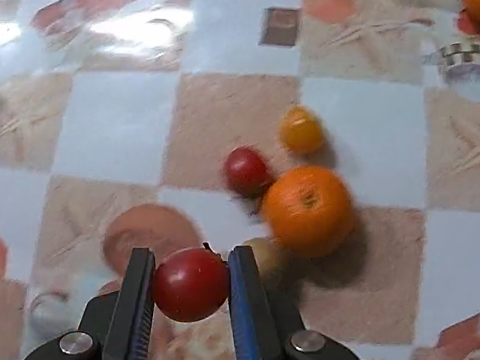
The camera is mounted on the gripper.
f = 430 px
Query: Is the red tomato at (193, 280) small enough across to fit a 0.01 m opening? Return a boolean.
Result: false
